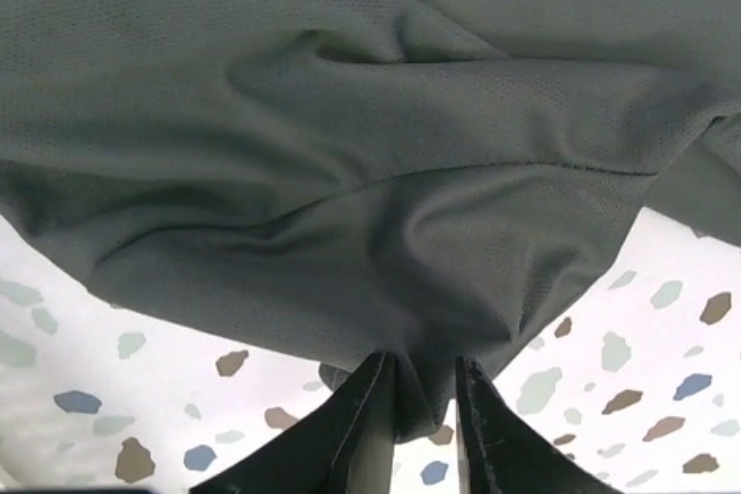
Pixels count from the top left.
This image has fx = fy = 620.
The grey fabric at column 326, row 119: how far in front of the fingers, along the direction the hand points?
75 millimeters
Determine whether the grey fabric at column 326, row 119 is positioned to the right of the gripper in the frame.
nope
